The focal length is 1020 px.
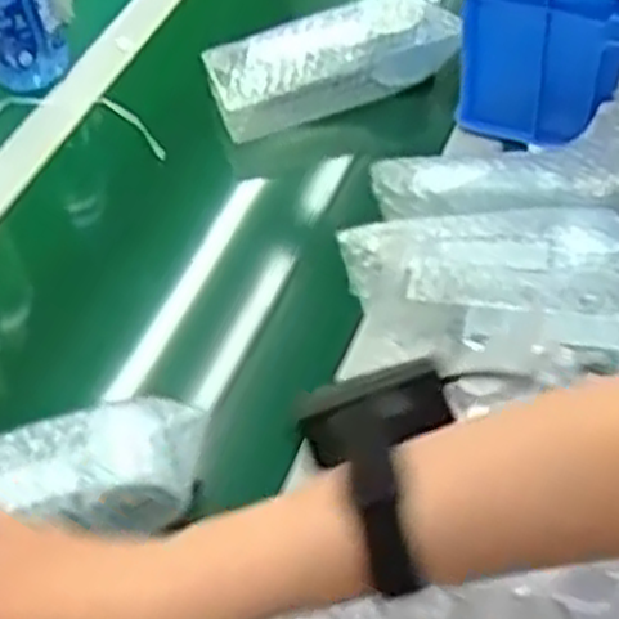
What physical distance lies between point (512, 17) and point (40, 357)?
1.889ft

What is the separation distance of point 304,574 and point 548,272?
1.073 ft

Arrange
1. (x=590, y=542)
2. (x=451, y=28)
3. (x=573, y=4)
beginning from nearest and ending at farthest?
(x=590, y=542), (x=573, y=4), (x=451, y=28)

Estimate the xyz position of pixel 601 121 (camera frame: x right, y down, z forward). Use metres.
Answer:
(0.215, -0.138, 0.742)

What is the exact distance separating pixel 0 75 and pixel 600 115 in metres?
0.50

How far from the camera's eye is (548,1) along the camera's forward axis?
69.3 centimetres

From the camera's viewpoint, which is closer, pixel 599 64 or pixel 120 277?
pixel 599 64

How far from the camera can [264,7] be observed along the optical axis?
3.271 feet

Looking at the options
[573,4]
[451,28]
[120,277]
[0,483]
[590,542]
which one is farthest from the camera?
[120,277]

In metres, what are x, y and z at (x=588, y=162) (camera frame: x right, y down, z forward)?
(0.195, -0.102, 0.706)

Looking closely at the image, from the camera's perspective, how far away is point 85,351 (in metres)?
1.05

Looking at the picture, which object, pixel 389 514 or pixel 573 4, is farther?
pixel 573 4

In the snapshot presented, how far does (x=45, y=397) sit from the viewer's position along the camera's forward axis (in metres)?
1.04

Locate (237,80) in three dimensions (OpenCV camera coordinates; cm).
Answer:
(-5.9, -18.6, 82.2)

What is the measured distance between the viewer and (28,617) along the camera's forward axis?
407 millimetres

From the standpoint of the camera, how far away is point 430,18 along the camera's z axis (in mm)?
822

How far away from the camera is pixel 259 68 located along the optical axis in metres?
0.82

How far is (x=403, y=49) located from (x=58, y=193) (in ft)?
1.25

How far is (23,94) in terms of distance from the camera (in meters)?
0.89

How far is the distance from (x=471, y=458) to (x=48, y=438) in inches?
11.77

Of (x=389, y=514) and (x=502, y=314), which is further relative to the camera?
(x=502, y=314)

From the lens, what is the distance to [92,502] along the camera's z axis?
0.59 m

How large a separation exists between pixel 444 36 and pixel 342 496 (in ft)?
1.70
